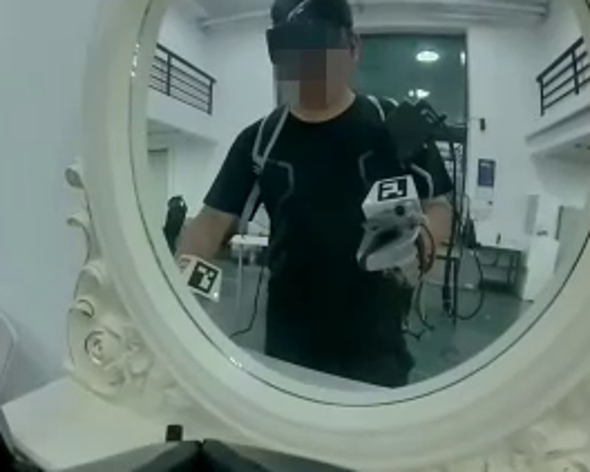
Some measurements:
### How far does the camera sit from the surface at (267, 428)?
0.295 m

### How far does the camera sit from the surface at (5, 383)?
0.441 m

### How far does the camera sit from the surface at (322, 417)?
0.293 m

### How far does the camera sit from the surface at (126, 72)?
0.339 m

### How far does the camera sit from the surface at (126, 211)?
0.345 m

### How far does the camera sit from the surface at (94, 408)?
0.364 m

